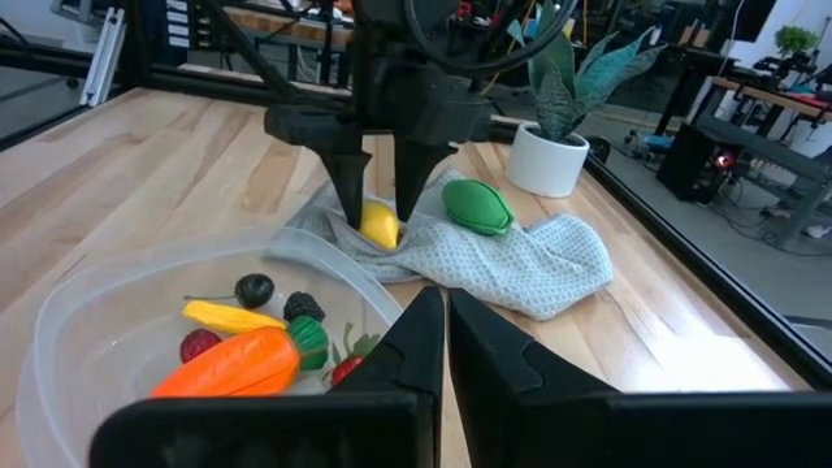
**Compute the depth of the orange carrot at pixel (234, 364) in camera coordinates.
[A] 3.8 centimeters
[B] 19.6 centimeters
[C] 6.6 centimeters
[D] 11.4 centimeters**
[B]

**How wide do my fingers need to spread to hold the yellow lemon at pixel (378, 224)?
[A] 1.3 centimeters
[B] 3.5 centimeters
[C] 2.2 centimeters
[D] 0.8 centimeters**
[B]

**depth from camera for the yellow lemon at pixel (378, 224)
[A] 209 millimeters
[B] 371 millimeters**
[B]

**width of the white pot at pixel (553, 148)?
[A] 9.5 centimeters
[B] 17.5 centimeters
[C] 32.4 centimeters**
[A]

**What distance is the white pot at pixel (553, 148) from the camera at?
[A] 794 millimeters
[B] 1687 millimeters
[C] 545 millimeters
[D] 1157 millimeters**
[C]

